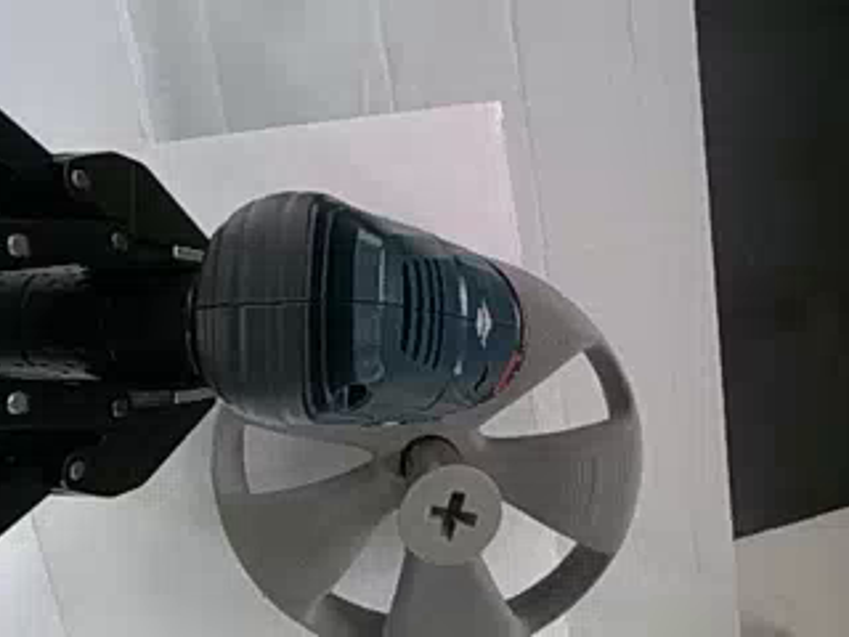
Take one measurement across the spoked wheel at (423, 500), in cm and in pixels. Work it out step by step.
True size ≈ 27.9 cm
Opposite edges: (264, 588), (629, 388)
Size in the image = √((629 - 264)² + (588 - 388)²) = 416 px
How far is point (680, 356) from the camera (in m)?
1.141
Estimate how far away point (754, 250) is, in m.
1.194
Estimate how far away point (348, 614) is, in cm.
41.8
